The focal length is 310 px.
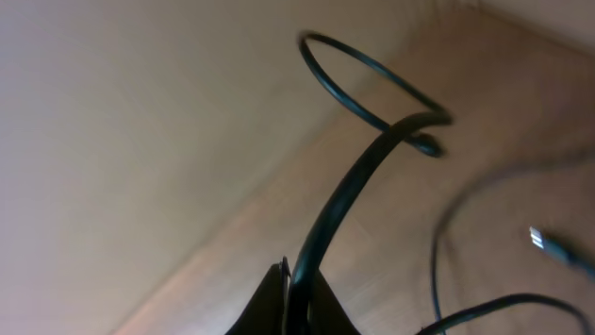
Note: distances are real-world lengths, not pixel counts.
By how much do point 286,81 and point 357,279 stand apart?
0.267m

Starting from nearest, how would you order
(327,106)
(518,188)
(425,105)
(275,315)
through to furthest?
(275,315) → (518,188) → (425,105) → (327,106)

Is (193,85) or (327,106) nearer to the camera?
(193,85)

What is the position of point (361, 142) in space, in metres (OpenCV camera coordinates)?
(0.093, -0.037, 0.443)

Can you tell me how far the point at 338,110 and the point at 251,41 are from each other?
0.190 m

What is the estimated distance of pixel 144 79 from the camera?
30.8 cm

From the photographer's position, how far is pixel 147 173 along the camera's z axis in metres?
0.387

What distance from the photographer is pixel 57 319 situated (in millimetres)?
491

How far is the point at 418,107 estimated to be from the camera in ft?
1.357

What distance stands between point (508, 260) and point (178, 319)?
19.45 inches

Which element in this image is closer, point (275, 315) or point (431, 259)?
point (275, 315)

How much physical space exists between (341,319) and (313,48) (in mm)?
364

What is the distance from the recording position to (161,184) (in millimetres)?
410

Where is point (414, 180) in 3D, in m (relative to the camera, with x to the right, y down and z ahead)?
(0.147, 0.017, 0.385)

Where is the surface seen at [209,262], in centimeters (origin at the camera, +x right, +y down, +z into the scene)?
(-15.0, 16.3, 52.1)

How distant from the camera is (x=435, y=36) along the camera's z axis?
434 millimetres

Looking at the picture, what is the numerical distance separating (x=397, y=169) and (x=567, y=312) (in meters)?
0.212

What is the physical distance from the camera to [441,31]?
1.415 feet

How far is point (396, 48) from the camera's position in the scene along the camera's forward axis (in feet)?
1.448

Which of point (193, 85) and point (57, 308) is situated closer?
point (193, 85)

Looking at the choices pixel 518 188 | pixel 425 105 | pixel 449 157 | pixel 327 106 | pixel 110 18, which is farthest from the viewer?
pixel 327 106

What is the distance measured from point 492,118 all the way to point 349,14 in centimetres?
21.0

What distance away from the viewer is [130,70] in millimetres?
295
